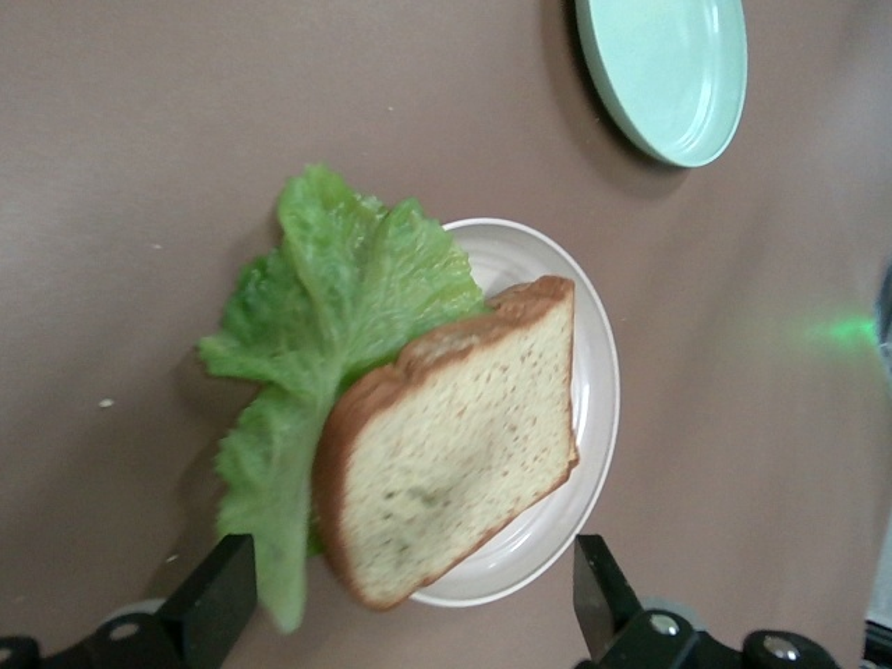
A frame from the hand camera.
**Question:** Forward gap along the approach axis between gripper tips and the lettuce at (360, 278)? A rough figure will do.
**Answer:** 75 millimetres

**Question:** How far is the lettuce displaced vertically from the end effector's aim, in the end effector frame? A rough figure will do.
**Answer:** 83 millimetres up

**Question:** Tell me the sideways offset of the mint green plate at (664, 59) relative to the end effector. A rough figure will do.
**Answer:** 168 millimetres to the right

**Question:** Can you see if the lettuce is left of the fingertips?
**Answer:** yes

